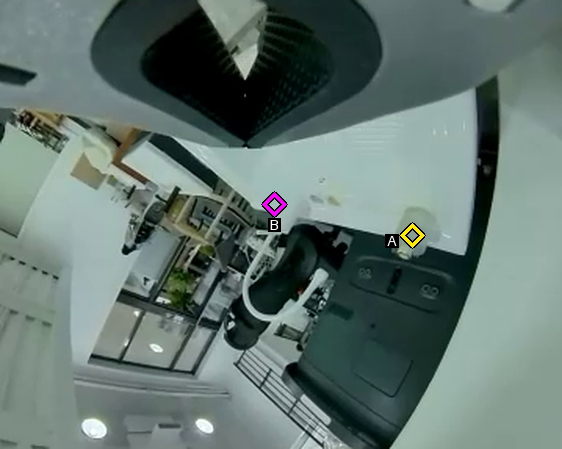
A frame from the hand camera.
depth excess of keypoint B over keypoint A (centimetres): 37.0
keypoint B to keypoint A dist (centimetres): 47.0
